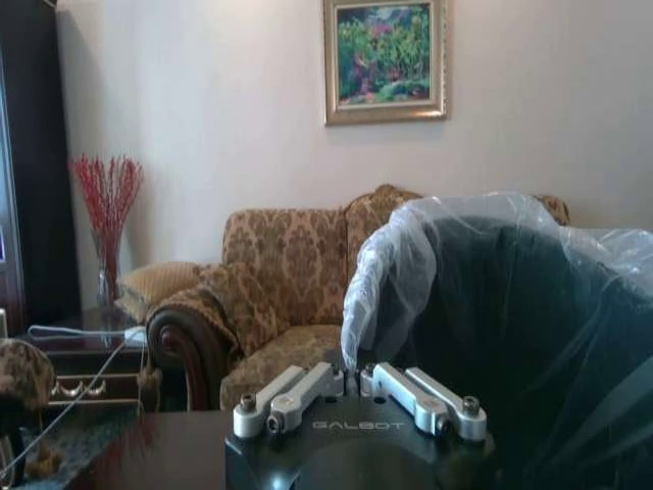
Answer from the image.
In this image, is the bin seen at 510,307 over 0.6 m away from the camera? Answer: No.
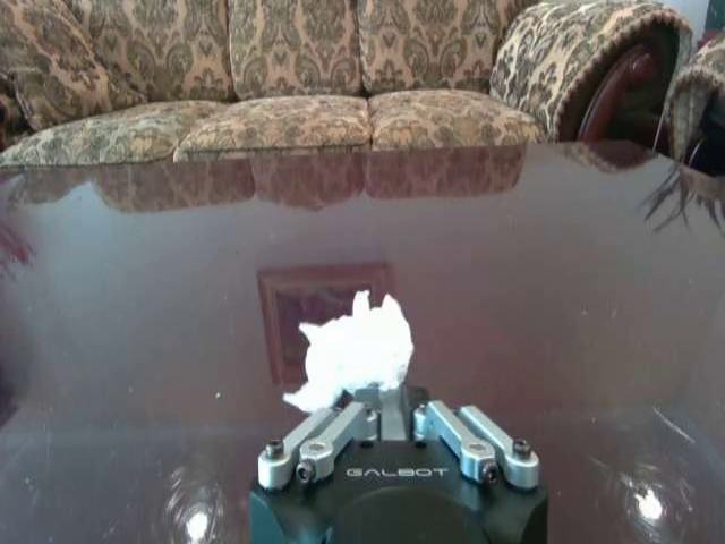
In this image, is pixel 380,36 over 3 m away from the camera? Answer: No.
